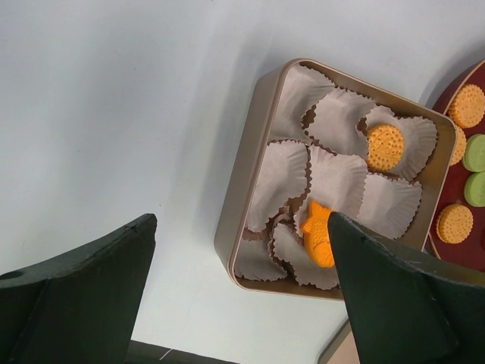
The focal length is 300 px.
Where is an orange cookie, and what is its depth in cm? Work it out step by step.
Location: (386, 140)
Endpoints: (386, 124), (386, 171)
Apparent span = 171 − 124 = 47 px
Actual span ≈ 4.7 cm
Distance from the camera = focal length × actual span / apparent span = 300 × 4.7 / 47 = 30.0 cm
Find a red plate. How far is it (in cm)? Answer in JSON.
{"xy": [467, 253], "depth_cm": 37.2}
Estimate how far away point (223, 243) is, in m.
0.24
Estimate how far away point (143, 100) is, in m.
0.24
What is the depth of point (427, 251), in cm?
34.8
